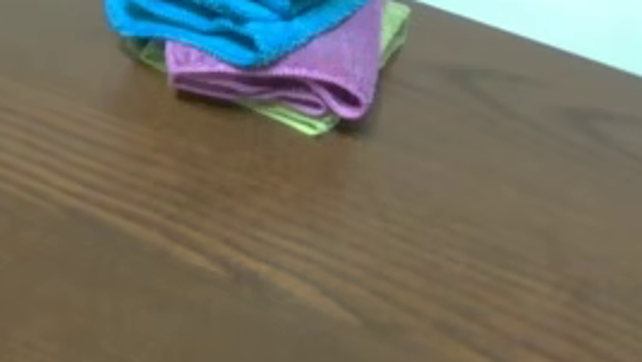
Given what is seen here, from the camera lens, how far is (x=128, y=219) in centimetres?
34.4

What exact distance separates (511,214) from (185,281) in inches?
7.21

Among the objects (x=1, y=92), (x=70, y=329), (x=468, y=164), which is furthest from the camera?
(x=468, y=164)

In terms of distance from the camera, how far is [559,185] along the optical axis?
446 mm

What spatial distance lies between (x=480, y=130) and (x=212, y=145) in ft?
0.555

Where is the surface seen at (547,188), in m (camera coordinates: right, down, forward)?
(0.127, 0.005, 0.441)

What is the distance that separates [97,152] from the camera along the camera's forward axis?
1.237ft

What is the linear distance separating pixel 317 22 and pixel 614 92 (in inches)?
10.17

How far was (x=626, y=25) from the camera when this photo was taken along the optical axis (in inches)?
23.84

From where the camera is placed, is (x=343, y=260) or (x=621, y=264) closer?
(x=343, y=260)

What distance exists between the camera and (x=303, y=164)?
0.407 meters

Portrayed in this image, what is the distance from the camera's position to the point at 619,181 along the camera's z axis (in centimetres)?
46.5

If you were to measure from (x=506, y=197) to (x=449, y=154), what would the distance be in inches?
1.67

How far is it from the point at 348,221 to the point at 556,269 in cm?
10.7

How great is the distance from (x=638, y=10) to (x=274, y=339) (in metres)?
0.434

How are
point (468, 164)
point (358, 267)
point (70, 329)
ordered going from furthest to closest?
point (468, 164), point (358, 267), point (70, 329)

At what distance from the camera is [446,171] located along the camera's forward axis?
1.416 feet

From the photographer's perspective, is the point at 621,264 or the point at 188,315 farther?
the point at 621,264

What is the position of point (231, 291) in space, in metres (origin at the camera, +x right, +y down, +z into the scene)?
(-0.038, 0.046, 0.323)

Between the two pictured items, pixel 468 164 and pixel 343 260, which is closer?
pixel 343 260

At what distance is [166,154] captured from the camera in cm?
38.7

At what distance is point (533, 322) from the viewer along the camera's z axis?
0.350 m

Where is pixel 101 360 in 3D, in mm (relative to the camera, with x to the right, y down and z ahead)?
(-81, 66, 281)
